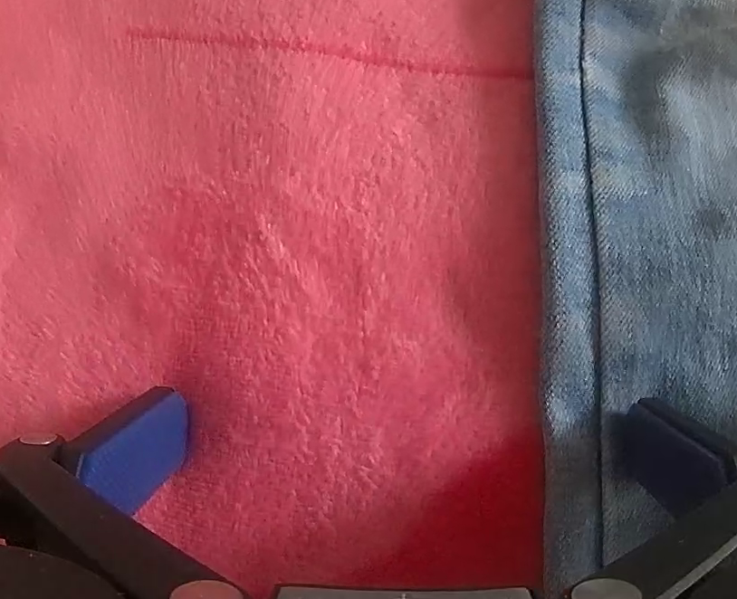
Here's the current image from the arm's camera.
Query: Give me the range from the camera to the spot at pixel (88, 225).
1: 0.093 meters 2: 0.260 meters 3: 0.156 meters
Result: 3
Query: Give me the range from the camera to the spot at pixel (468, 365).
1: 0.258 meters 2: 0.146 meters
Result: 2
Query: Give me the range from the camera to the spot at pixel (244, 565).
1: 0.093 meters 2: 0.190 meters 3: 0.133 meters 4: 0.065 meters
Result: 3
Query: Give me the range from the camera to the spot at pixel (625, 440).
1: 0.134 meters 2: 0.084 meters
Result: 1
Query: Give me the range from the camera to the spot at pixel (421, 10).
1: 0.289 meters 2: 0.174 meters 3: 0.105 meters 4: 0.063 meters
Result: 2
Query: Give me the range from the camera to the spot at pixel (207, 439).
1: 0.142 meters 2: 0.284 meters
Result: 1
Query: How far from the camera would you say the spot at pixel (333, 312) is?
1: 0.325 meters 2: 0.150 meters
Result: 2
